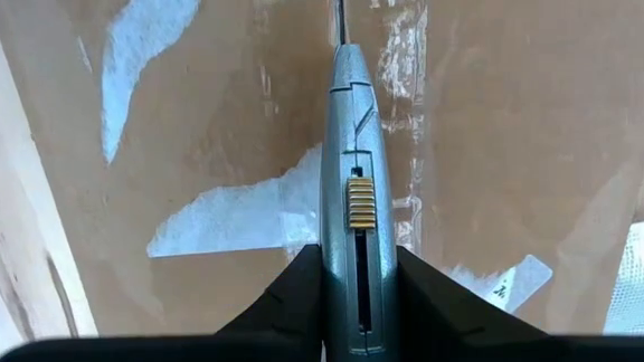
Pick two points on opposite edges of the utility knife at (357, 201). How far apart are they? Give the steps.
Real size ≈ 1.8 cm
Endpoints: (320, 204), (392, 200)
Size in pixels = √((392 − 320)² + (204 − 200)²) = 72 px
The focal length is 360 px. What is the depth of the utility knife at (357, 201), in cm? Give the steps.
Depth = focal length × real size / size in pixels = 360 × 1.8 / 72 = 9.0 cm
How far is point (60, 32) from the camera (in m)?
0.11
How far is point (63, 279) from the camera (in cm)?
24.5
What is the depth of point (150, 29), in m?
0.11
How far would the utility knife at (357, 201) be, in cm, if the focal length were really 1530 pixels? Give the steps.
Depth = focal length × real size / size in pixels = 1530 × 1.8 / 72 = 38.2 cm
